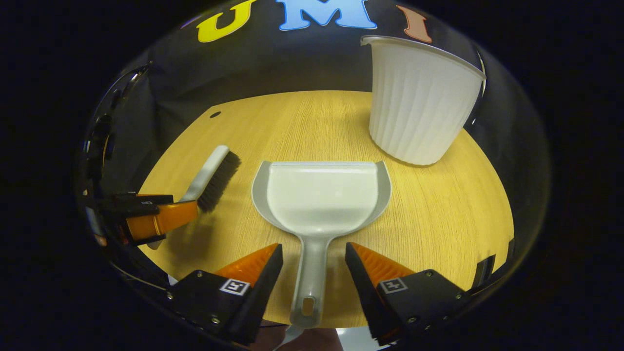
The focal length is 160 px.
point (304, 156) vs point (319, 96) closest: point (304, 156)
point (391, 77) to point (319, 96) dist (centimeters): 35
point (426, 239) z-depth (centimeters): 17
